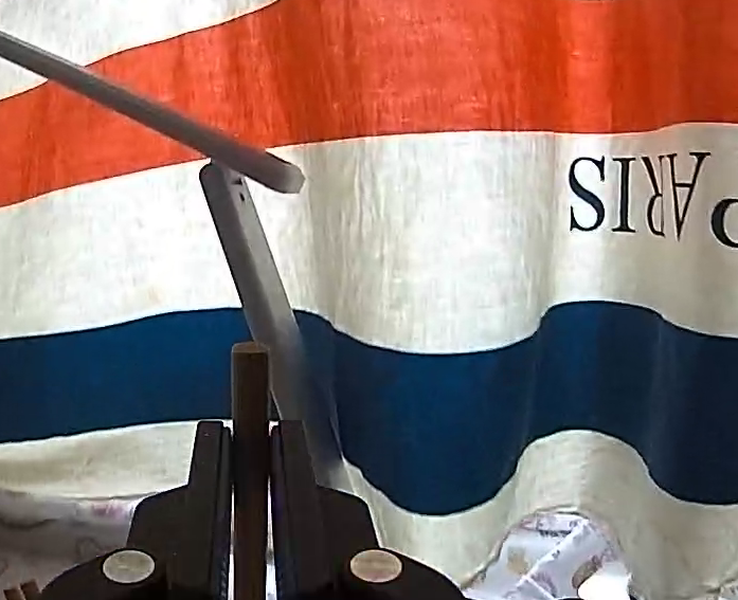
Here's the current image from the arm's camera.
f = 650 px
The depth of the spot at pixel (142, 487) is 0.349m.
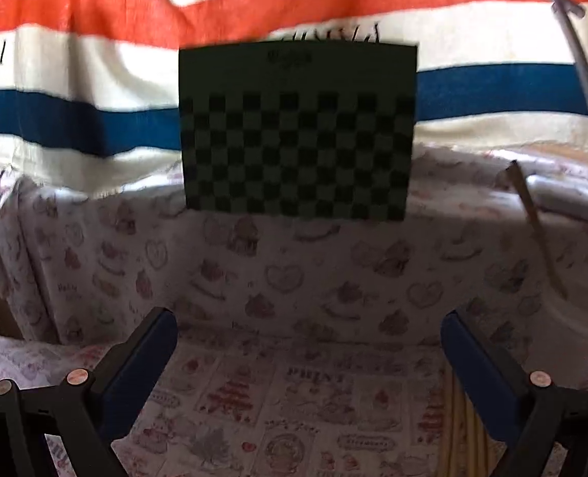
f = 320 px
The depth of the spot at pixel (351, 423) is 0.218m.
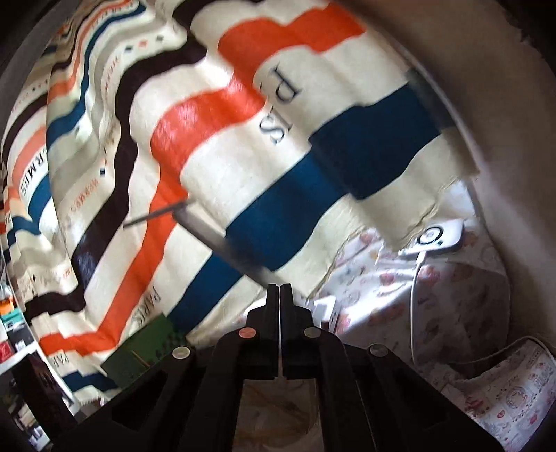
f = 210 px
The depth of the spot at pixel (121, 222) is 0.361m.
